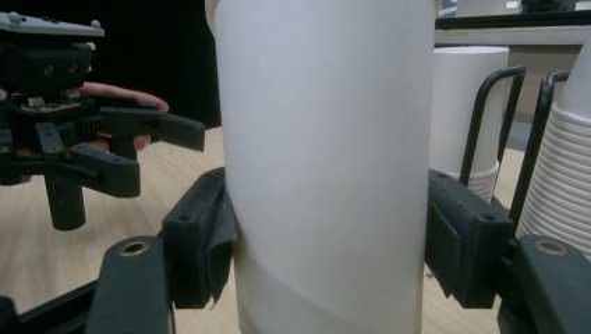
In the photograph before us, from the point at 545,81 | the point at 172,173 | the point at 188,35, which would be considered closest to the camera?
the point at 545,81

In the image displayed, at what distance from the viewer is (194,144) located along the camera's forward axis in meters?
0.253

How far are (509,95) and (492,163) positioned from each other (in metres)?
0.060

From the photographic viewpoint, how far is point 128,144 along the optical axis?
0.817ft

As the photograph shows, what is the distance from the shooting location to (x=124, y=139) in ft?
0.807

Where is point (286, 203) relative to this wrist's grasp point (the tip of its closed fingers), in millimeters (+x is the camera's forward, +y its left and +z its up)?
(-53, 10, -1)

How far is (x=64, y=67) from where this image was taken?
0.682 ft

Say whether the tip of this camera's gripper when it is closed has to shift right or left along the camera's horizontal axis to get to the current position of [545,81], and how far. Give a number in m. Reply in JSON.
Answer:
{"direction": "right", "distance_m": 0.139}

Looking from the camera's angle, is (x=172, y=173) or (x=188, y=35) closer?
(x=172, y=173)

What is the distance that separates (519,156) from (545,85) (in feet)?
0.796

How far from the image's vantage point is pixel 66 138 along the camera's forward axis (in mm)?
202

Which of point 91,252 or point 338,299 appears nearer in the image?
point 338,299

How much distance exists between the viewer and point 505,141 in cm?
24.4

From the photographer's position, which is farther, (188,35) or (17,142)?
(188,35)

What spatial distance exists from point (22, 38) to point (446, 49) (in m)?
0.288

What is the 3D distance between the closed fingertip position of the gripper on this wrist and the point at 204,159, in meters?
0.345

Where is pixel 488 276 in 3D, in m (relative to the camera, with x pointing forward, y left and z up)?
(0.069, -0.044, -0.025)

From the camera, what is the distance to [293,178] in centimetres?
5.7

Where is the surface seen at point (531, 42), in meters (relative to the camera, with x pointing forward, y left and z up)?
(1.310, -1.031, 0.543)

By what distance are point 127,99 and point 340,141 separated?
0.255 meters

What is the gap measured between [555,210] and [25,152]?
0.340m

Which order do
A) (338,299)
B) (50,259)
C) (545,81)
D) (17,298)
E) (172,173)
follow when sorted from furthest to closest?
(172,173) → (50,259) → (17,298) → (545,81) → (338,299)

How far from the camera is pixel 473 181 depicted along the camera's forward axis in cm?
23.1

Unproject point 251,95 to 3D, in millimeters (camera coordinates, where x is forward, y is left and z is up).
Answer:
(58, 8, 14)

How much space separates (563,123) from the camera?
0.586ft

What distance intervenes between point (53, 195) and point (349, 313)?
0.847 ft

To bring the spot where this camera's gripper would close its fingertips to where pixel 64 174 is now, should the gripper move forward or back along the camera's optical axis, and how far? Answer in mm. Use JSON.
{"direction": "forward", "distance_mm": 63}
